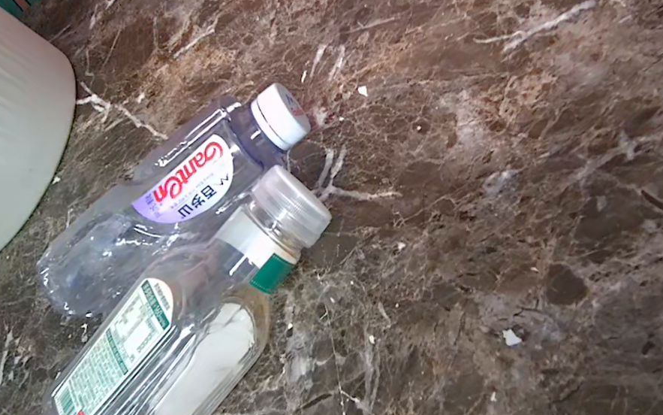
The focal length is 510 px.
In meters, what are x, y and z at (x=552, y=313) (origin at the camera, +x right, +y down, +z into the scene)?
(0.093, 0.042, 0.205)

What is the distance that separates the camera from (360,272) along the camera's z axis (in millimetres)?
261

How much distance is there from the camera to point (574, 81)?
0.23 m

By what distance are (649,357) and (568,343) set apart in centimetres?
2.9

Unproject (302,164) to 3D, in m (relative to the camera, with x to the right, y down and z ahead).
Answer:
(-0.016, -0.024, 0.306)

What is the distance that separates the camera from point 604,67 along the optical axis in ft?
0.74

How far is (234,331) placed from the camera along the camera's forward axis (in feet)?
0.82

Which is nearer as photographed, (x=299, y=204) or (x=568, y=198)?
(x=568, y=198)

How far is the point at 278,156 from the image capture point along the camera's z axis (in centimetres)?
28.8

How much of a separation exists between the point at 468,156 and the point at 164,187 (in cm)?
16.2

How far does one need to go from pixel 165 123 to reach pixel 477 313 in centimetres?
27.3

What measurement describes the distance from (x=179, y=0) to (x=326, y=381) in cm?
33.3

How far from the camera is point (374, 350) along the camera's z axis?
0.24 metres

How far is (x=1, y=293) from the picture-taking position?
0.43 metres

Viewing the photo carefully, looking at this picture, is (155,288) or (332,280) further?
(332,280)

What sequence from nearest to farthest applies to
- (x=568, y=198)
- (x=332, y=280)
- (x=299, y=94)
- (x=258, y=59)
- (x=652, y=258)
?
(x=652, y=258) → (x=568, y=198) → (x=332, y=280) → (x=299, y=94) → (x=258, y=59)

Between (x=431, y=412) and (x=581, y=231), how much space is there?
0.10 metres

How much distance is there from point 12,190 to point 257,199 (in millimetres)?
278

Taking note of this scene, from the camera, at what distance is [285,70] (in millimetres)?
341

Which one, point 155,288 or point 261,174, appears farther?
point 261,174

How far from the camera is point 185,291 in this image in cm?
24.1

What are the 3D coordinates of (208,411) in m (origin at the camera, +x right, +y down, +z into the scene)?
(-0.061, 0.096, 0.263)

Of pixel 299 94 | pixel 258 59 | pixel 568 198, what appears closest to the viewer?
pixel 568 198
